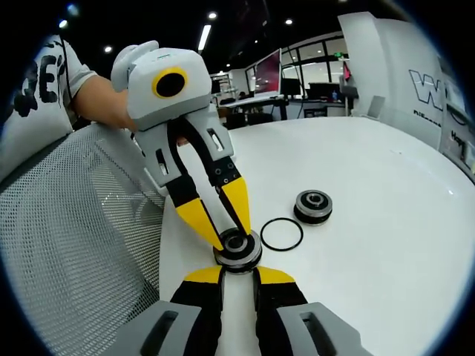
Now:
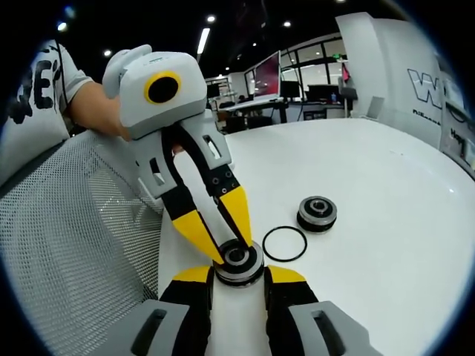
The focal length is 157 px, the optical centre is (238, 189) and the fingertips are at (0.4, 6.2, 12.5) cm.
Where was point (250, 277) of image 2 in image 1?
[247, 264]
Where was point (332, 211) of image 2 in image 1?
[328, 203]
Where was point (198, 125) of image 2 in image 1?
[203, 119]
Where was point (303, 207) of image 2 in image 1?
[299, 200]
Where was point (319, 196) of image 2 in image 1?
[315, 190]
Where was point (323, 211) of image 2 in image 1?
[319, 204]
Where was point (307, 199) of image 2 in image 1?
[304, 193]
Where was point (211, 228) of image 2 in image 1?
[213, 215]
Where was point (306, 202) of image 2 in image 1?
[303, 195]
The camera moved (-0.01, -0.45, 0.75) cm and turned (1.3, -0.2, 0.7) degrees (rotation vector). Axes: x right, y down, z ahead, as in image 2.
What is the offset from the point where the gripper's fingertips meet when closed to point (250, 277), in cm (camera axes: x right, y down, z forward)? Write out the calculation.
In image 1: (247, 264)
Lens distortion: too large to triangulate
Depth by eye ≈ 10.4 cm
Right of the camera ≈ 0.9 cm
Down from the camera ≈ 6.6 cm
Offset = (right, down, depth) - fingertips = (0.9, 6.6, 10.4) - (0.4, 6.2, 12.5) = (0.5, 0.4, -2.1) cm
Is that point where the fingertips would close? yes
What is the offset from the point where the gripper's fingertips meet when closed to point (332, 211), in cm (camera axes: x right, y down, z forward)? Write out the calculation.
In image 1: (328, 203)
Lens distortion: too large to triangulate
Depth by eye ≈ 13.7 cm
Right of the camera ≈ 9.5 cm
Down from the camera ≈ 2.2 cm
Offset = (right, down, depth) - fingertips = (9.5, 2.2, 13.7) - (0.4, 6.2, 12.5) = (9.1, -4.0, 1.2) cm
Is that point where the fingertips would close? no
